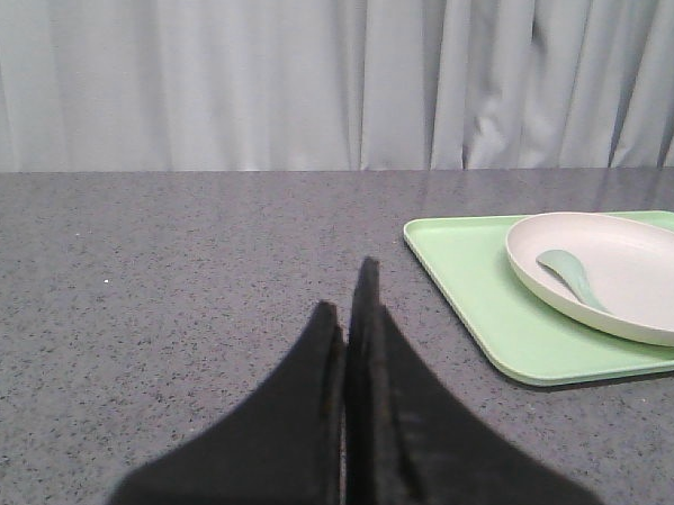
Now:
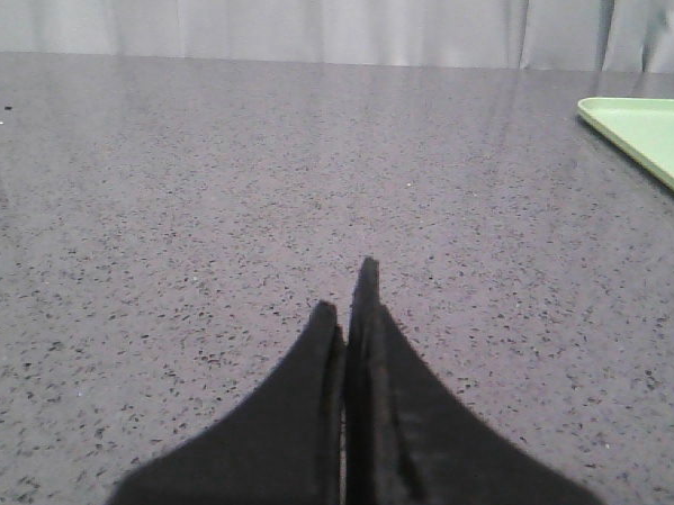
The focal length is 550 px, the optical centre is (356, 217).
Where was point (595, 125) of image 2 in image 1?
[416, 253]
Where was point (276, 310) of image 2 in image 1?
out of view
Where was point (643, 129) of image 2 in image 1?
[455, 252]
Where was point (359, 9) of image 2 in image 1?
[205, 119]
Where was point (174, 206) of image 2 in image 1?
[5, 414]
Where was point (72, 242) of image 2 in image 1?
out of view
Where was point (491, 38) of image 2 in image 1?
[332, 143]
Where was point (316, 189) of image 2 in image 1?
[156, 369]
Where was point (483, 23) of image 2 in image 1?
[324, 130]
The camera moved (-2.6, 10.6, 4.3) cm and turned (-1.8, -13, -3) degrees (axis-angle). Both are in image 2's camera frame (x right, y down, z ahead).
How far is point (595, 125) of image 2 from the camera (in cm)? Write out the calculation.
In image 1: (416, 253)
Lens distortion: small
Corrected for the turn = (416, 253) rotated by (1.8, 13, 3) degrees = (546, 244)
Shift in y = 244 - 125 = 119 px
Pixels from centre = 244 - 217 = 27 px
Depth = (focal length · move down - pixels from centre · move ahead) / shift = (550 · 10.6 - 27 · 4.3) / 119 = (5830 - 116.1) / 119 = 5713.9 / 119 = 48.0 cm
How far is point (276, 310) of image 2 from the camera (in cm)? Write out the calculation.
In image 1: out of view, so can't triangulate
Depth by eye ≈ 24.7 cm
